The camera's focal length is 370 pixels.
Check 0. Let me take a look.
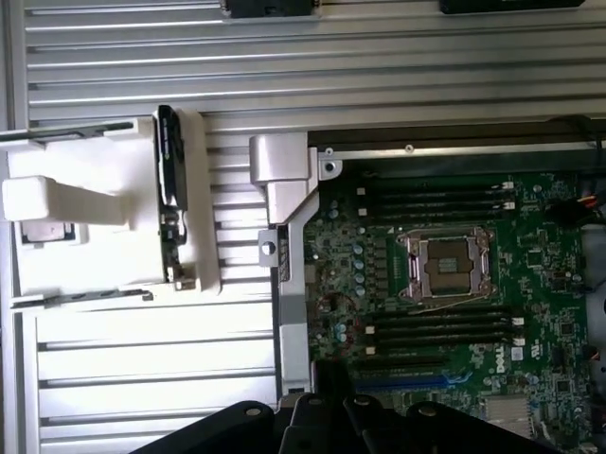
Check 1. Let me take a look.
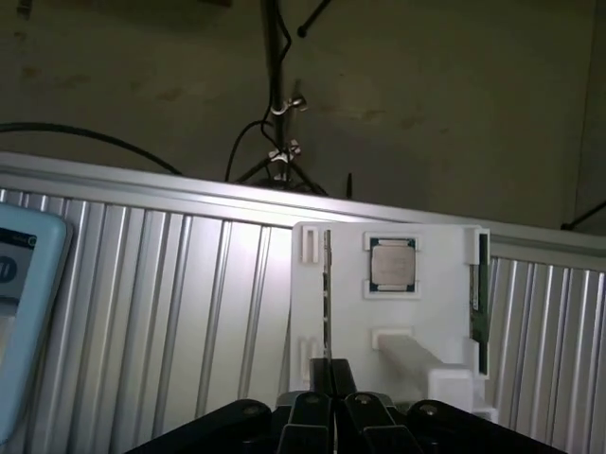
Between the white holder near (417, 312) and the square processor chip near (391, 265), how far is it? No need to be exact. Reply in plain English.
I get 6cm.

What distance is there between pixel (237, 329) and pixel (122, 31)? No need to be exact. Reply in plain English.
My estimate is 129cm.

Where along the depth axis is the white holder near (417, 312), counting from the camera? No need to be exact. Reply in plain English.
Its depth is about 37cm.

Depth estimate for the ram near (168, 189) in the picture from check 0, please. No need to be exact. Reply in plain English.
Maybe 32cm.

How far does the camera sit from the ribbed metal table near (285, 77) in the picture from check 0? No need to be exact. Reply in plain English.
I'd say 40cm.

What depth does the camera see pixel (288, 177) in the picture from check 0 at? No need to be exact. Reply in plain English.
Approximately 23cm.

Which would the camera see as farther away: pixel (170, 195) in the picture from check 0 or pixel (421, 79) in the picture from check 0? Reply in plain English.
Pixel (421, 79) in the picture from check 0 is deeper.

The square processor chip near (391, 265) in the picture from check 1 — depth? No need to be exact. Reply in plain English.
It's about 36cm away.

